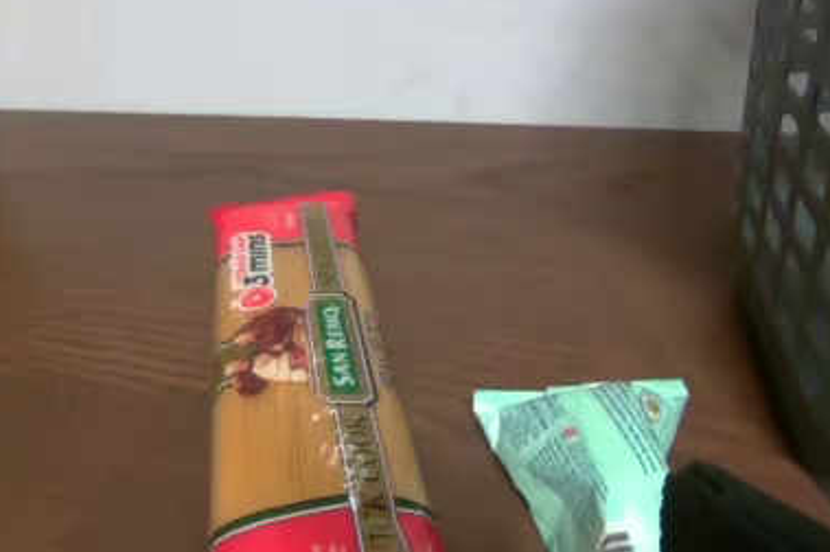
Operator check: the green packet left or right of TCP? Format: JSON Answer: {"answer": "right"}
